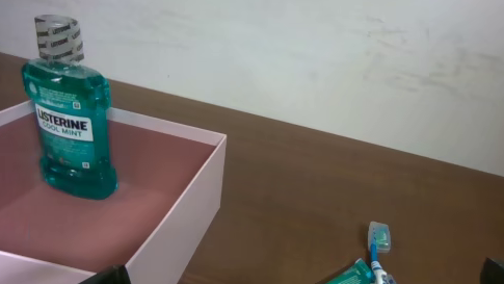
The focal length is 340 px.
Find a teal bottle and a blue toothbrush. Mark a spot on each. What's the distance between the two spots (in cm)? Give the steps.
Teal bottle: pixel (65, 86), depth: about 29.1 cm
Blue toothbrush: pixel (377, 232), depth: about 37.8 cm
Gap in the image plane: about 32.7 cm
Depth gap = 37.8 - 29.1 = 8.7 cm
Straight-line distance = sqrt(gap in the image plane^2 + depth gap^2) = sqrt(32.7^2 + 8.7^2) = 33.8 cm
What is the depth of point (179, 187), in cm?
38.2
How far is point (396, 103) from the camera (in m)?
0.593
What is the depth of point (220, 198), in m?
0.404
